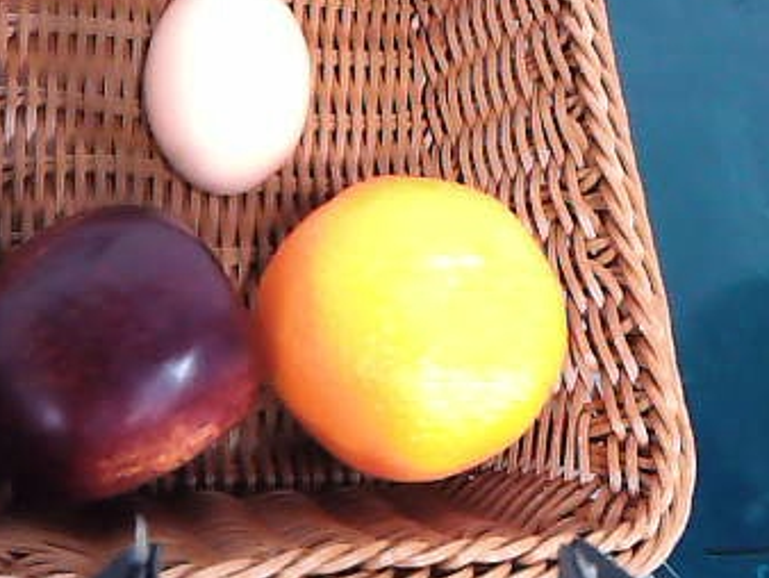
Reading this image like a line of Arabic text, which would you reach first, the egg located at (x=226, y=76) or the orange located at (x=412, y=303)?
the orange
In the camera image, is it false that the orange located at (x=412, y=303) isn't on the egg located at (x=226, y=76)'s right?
yes
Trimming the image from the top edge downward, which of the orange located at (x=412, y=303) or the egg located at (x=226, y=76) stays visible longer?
the orange
